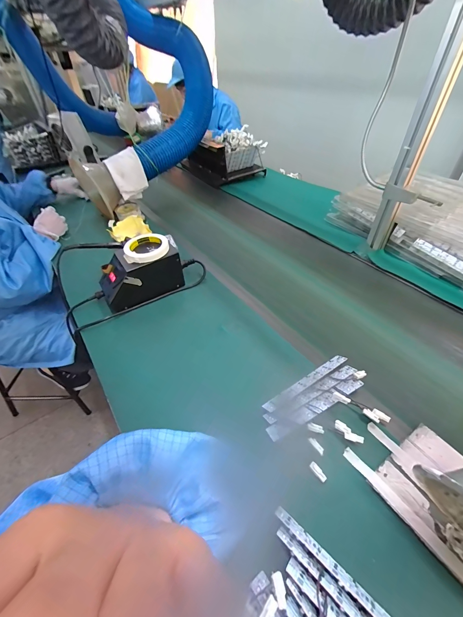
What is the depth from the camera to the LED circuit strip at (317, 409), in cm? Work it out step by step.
Edges: (269, 437), (355, 378)
Physical size across the line of sight ≈ 17.4 cm
Apparent size = sqrt((355 - 269)^2 + (437 - 378)^2) = 104 px
Focal length ≈ 270 px
Depth = focal length * physical size / apparent size = 270 * 17.4 / 104 = 45.2 cm
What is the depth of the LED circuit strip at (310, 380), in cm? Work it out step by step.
Edges: (265, 410), (345, 357)
Physical size across the line of sight ≈ 17.2 cm
Apparent size = sqrt((345 - 265)^2 + (410 - 357)^2) = 96 px
Depth = focal length * physical size / apparent size = 270 * 17.2 / 96 = 48.4 cm
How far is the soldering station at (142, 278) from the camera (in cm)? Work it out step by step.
Edges: (100, 288), (180, 259)
Physical size across the line of sight ≈ 20.9 cm
Apparent size = sqrt((180 - 100)^2 + (288 - 259)^2) = 85 px
Depth = focal length * physical size / apparent size = 270 * 20.9 / 85 = 66.4 cm
